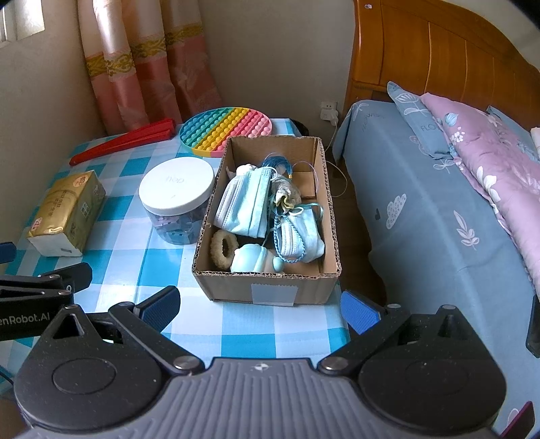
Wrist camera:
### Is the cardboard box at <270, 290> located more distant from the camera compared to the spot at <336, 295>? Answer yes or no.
no

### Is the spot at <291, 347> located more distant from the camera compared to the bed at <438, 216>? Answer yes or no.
no

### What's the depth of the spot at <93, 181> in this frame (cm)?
34.4 centimeters

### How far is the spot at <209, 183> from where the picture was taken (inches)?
11.5 inches

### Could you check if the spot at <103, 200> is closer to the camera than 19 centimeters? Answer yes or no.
no

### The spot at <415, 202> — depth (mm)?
577 millimeters

